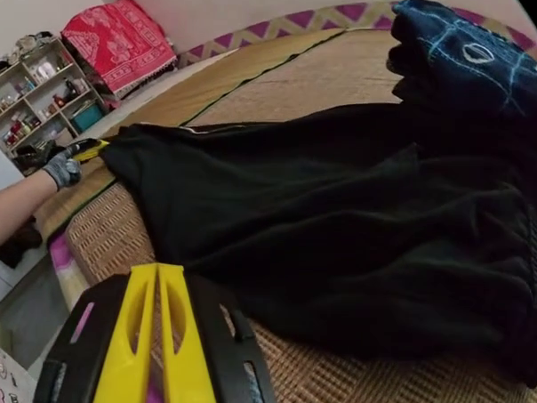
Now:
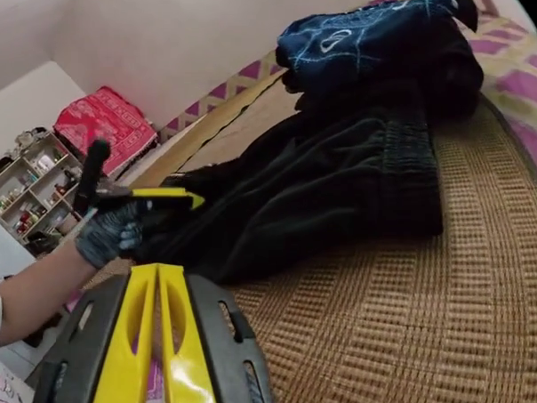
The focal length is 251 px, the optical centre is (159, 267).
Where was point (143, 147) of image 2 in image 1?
[159, 68]
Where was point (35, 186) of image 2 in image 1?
[31, 95]
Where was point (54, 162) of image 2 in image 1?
[56, 70]
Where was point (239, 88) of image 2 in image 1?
[282, 32]
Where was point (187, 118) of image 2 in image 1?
[214, 48]
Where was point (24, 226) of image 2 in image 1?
[14, 137]
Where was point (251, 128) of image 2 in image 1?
[303, 85]
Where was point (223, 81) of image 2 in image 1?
[266, 20]
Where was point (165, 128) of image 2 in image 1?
[187, 53]
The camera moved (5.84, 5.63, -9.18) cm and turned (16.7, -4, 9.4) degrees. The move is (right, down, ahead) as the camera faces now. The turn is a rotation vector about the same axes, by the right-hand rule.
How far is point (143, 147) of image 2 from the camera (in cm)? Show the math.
Match in image 1: (159, 68)
Lens distortion: too large to triangulate
Estimated depth ≈ 270.4 cm
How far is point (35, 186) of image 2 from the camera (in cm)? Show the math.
Match in image 1: (31, 95)
Lens distortion: too large to triangulate
Estimated depth ≈ 256.2 cm
